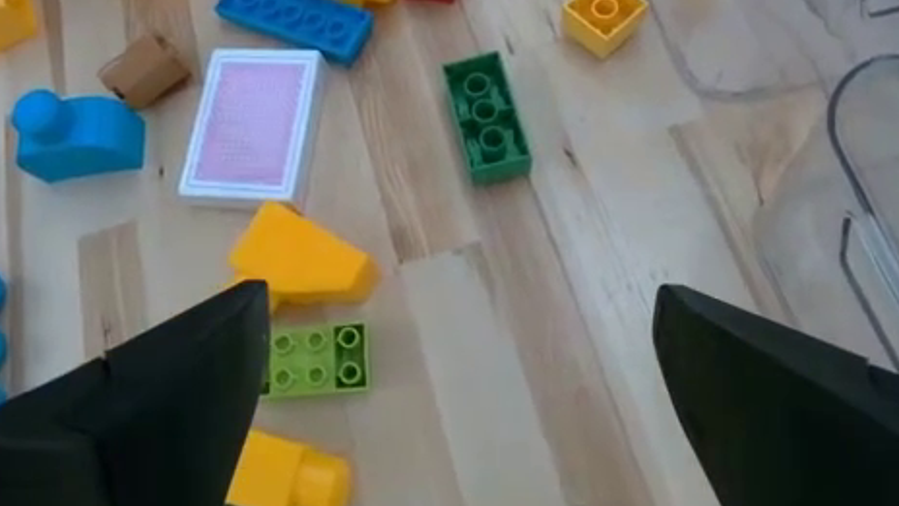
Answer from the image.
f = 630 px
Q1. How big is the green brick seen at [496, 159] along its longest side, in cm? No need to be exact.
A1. approx. 7 cm

